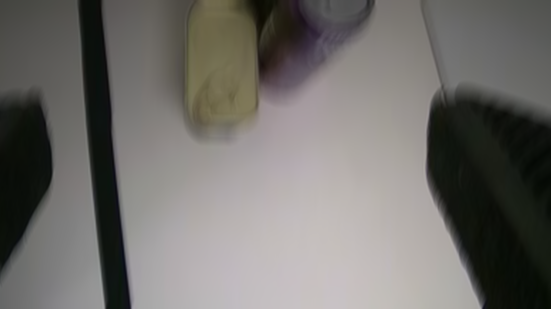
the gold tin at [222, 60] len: 10.3 centimeters.
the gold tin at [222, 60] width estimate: 5.6 centimeters.
